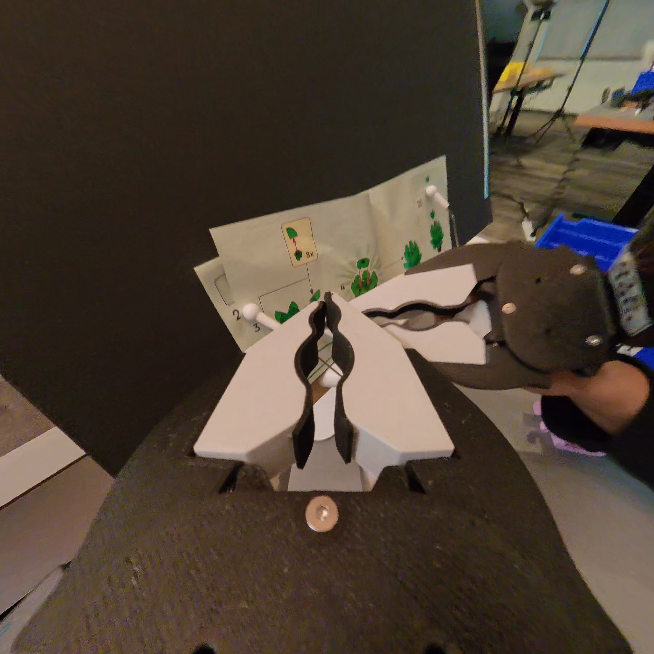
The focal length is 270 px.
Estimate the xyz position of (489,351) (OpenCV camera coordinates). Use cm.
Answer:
(9.3, 1.4, 15.6)

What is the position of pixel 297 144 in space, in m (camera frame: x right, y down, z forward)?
(-0.018, -0.110, 0.166)

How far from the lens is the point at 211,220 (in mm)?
141

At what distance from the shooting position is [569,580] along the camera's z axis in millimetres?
46

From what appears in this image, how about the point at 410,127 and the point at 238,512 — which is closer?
the point at 238,512

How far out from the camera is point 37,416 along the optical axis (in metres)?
1.080

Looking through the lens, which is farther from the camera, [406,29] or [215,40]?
[406,29]

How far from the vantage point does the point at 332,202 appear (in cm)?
19.0

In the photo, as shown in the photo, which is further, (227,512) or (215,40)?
(215,40)

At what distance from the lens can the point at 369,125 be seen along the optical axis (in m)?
0.201

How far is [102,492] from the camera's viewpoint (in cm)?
28.0

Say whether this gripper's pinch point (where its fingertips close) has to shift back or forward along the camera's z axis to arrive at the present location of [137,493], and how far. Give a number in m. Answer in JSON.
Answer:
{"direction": "back", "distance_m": 0.096}

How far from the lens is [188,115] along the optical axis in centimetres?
12.7

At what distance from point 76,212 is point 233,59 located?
10.5 cm

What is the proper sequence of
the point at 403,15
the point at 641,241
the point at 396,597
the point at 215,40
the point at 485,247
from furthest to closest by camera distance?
1. the point at 403,15
2. the point at 485,247
3. the point at 215,40
4. the point at 641,241
5. the point at 396,597

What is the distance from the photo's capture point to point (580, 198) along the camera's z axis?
2469 millimetres

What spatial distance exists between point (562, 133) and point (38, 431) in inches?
249.54

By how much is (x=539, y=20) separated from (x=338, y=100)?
12.784 feet

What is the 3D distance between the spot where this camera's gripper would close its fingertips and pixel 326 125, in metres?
0.118

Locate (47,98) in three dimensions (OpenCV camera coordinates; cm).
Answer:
(-10.0, -8.2, 9.8)

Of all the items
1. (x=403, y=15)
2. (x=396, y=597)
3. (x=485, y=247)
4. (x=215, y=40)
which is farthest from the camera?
(x=403, y=15)

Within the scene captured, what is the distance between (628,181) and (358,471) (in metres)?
4.131

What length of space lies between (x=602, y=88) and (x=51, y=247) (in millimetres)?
7412

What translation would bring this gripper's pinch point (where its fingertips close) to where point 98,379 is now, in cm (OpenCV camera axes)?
(-10.1, 3.8, -3.2)

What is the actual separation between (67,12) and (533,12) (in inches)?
157.17

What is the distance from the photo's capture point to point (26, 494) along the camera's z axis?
0.916 ft

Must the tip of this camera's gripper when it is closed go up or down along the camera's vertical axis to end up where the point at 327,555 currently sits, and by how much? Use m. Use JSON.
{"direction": "down", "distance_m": 0.052}
